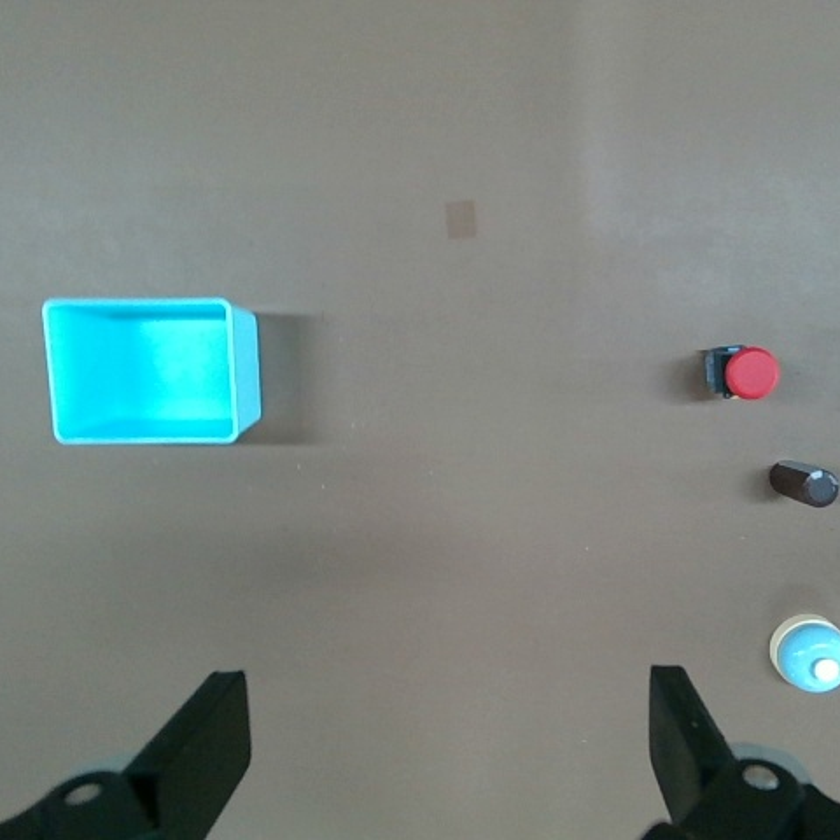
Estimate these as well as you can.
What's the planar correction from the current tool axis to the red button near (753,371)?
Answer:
right by 199 mm, then up by 74 mm
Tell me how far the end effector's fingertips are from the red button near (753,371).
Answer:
400 mm
